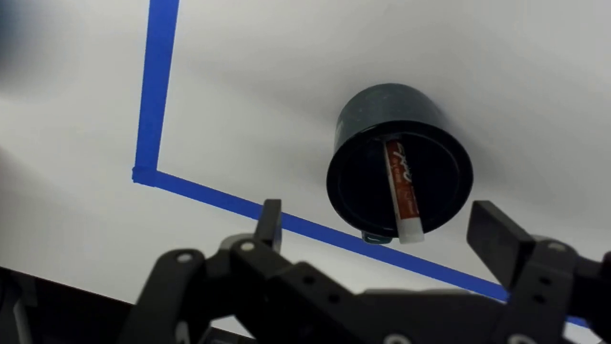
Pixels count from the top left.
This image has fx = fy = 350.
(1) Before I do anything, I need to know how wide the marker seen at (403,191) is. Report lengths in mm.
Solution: 17 mm
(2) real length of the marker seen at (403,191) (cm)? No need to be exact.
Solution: 8 cm
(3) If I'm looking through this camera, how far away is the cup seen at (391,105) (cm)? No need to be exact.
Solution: 26 cm
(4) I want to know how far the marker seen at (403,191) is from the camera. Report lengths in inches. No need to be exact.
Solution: 10 in
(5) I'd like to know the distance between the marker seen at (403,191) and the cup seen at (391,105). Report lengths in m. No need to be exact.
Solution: 0.07 m
